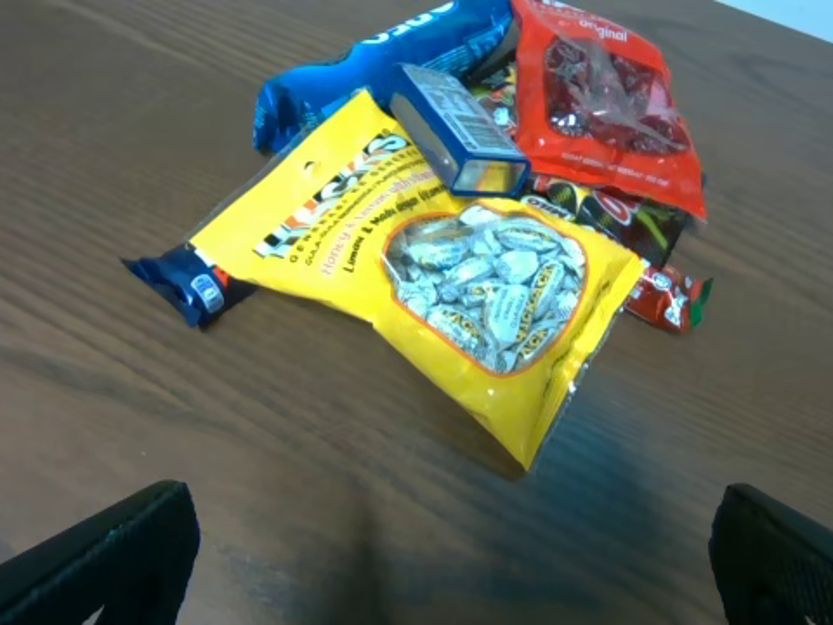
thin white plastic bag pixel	thin white plastic bag not found
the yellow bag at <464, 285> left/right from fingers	0.6 cm to the right
